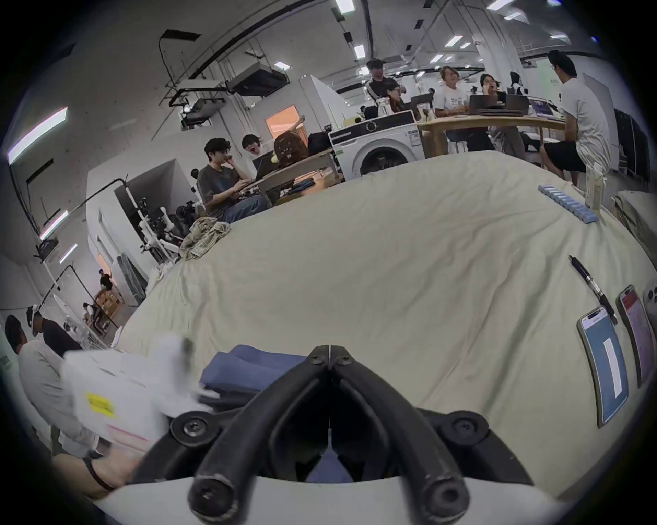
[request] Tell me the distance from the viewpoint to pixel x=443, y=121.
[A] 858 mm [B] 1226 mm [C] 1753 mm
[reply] [A]
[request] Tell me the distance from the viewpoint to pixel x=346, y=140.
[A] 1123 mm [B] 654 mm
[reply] [A]
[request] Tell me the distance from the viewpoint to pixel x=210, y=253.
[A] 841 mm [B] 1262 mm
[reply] [A]
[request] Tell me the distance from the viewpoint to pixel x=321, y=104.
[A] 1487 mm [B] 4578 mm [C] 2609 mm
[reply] [B]
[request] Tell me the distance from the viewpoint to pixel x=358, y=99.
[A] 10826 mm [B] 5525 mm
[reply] [B]
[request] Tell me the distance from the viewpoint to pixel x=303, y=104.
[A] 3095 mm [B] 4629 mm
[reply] [B]
